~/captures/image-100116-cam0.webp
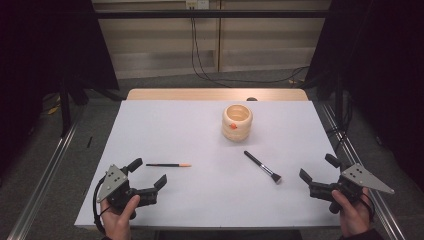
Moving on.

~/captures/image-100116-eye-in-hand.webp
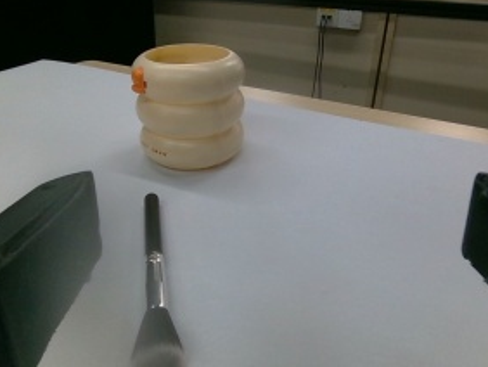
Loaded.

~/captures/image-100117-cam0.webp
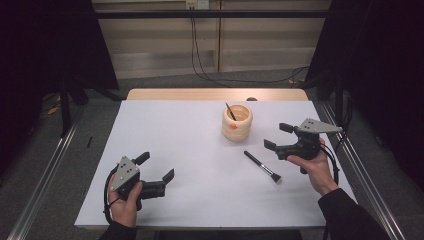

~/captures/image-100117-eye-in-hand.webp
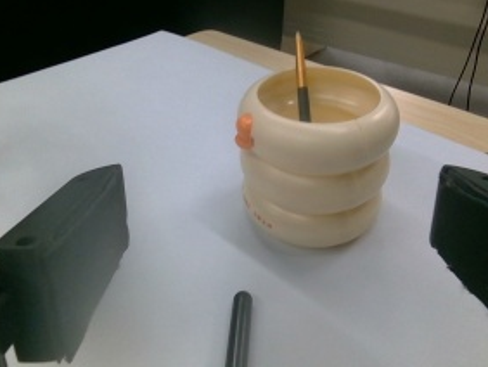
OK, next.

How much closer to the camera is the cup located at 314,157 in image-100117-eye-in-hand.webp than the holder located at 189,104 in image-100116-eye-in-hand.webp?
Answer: 109 millimeters
